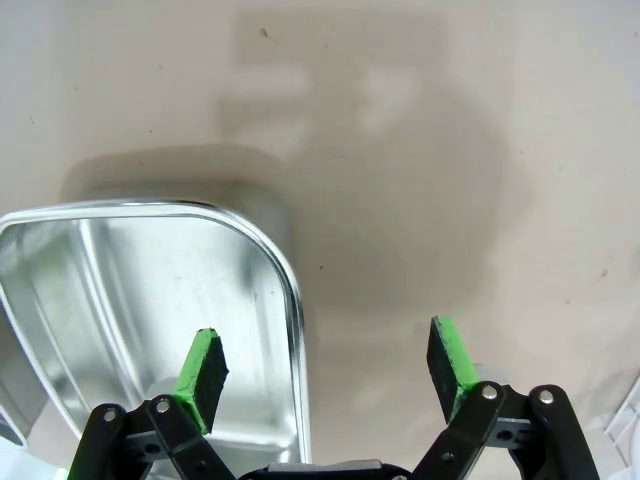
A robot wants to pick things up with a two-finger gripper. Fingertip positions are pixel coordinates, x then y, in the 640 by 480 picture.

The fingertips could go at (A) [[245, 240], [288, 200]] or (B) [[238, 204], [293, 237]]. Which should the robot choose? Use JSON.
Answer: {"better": "A", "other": "too_narrow"}

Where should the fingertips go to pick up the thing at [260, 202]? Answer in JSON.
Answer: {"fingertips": [[231, 241], [281, 186]]}

